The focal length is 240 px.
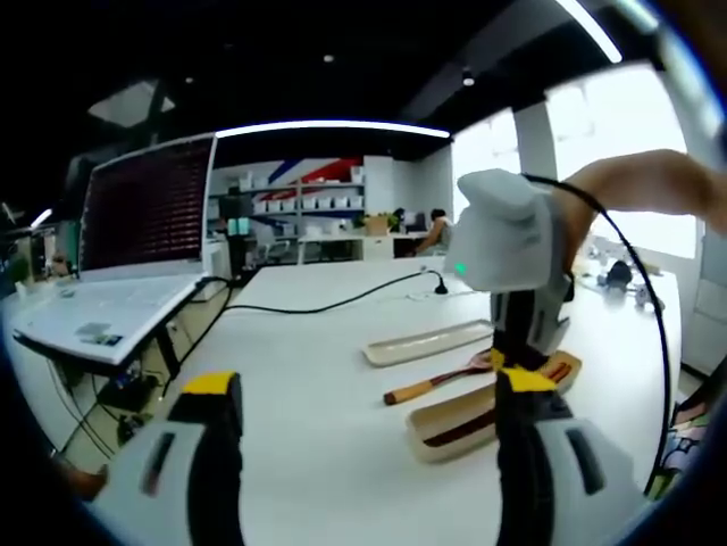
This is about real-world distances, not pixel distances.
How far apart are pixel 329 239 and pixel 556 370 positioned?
9.633ft

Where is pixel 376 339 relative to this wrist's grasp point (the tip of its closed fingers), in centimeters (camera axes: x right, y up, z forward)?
(1.2, -6.2, 25.0)

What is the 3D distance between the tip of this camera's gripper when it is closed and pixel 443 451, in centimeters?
12.6

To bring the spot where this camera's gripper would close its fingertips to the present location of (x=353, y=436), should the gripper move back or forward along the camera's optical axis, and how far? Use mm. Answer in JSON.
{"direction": "forward", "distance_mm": 55}

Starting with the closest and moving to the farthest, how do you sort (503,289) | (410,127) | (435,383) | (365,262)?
1. (503,289)
2. (435,383)
3. (365,262)
4. (410,127)

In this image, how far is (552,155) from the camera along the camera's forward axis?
76.10 inches

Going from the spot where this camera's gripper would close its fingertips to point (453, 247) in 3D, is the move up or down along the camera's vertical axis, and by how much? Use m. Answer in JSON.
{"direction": "up", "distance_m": 0.065}

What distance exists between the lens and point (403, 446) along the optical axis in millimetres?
164

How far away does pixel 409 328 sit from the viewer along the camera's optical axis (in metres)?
0.410

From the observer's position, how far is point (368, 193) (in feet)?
16.832

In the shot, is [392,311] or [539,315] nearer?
[539,315]

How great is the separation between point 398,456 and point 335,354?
19.3 centimetres

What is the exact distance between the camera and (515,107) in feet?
7.306

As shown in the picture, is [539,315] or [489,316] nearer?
[539,315]

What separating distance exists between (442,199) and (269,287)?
14.926 feet

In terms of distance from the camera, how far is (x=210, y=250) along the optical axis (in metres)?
2.869

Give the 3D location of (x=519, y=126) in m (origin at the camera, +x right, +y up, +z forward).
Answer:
(1.992, 1.906, 2.281)

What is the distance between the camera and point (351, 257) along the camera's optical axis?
11.885 ft

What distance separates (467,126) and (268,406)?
175.19 inches

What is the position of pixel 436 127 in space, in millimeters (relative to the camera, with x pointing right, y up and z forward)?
(1163, 2487, 3530)

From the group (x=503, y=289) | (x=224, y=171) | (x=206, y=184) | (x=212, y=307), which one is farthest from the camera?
(x=224, y=171)

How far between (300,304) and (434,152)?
16.722 ft

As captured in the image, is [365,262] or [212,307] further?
[212,307]

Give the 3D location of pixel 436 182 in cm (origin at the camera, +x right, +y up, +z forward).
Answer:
(141.4, 186.0, 470.7)

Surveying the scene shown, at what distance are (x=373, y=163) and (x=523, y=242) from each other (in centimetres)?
552.0

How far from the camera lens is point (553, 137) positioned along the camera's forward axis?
183.9 cm

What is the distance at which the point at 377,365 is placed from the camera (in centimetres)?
29.8
